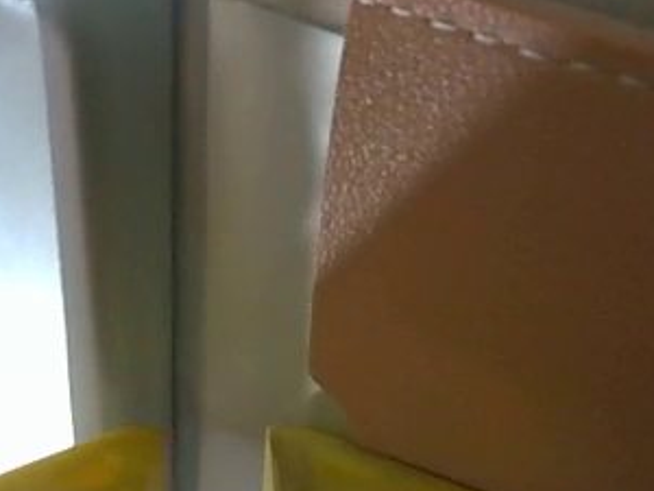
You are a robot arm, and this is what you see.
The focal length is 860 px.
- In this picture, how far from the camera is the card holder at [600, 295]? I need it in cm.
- 6.4 centimetres.
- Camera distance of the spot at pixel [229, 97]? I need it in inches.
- 2.9 inches.
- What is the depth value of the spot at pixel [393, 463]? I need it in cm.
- 8.4 centimetres.
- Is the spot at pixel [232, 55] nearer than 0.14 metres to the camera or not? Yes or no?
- Yes.
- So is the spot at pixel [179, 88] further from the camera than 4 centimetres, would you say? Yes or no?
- Yes.
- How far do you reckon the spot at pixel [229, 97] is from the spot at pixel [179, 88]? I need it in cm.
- 0.5 centimetres.
